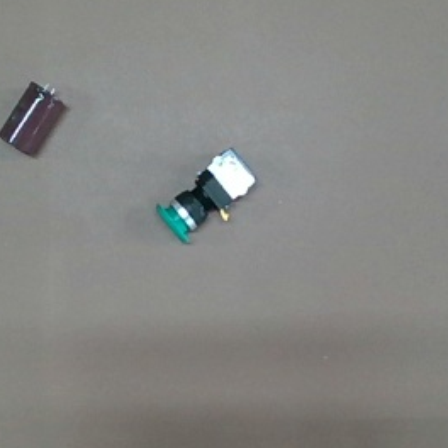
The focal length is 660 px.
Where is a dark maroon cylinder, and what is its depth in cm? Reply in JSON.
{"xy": [31, 119], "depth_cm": 51.8}
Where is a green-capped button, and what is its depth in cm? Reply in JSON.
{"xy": [206, 197], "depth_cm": 52.3}
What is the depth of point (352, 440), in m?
0.562
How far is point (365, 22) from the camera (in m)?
0.525
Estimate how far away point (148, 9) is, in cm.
52.6
